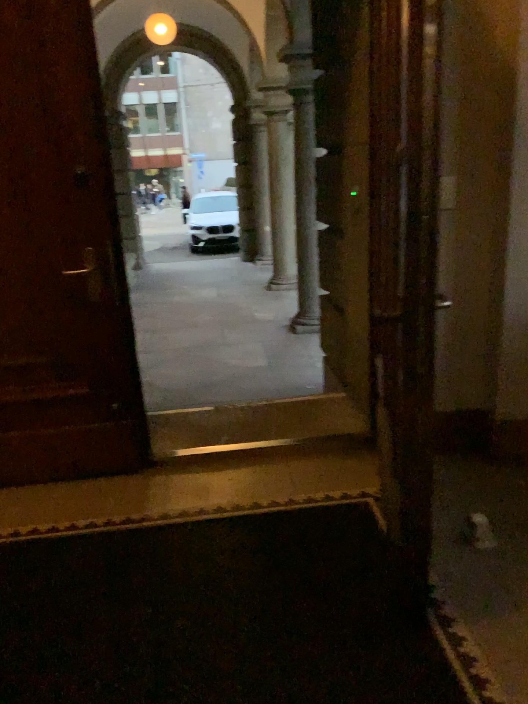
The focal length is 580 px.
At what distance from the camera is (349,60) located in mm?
2893

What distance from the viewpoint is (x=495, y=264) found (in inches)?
106

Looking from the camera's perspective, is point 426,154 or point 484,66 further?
point 484,66

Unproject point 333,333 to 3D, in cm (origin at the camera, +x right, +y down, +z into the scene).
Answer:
(47, -8, 395)

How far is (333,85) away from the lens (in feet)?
11.5

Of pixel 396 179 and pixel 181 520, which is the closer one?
pixel 396 179

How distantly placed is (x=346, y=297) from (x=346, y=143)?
826 mm

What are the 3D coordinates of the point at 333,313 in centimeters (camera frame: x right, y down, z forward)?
(47, -21, 394)

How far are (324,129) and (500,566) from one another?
277cm

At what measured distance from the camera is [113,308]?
2.70m

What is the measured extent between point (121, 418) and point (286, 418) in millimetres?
967

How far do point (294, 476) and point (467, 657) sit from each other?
1194 mm

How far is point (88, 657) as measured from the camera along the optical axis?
1.80 meters

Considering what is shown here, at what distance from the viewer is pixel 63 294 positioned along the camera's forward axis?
8.67 feet

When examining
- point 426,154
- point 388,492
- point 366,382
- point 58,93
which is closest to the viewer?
point 426,154

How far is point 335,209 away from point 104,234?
1541mm

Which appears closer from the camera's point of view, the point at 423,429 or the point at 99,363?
the point at 423,429

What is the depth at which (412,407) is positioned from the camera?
1.66m

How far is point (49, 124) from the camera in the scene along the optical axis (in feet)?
7.95

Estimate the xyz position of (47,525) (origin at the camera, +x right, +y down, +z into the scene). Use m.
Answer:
(-0.93, 0.78, 2.50)

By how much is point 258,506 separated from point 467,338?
1.27m

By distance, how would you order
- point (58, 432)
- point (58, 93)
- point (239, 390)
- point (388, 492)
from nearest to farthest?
point (388, 492)
point (58, 93)
point (58, 432)
point (239, 390)

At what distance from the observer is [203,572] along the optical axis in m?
2.15
